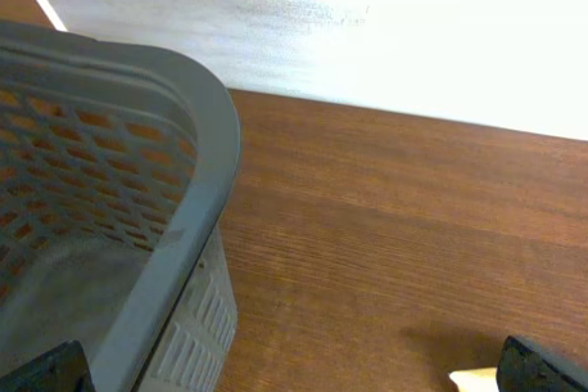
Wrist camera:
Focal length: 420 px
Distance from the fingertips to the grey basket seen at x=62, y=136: 0.27 meters.
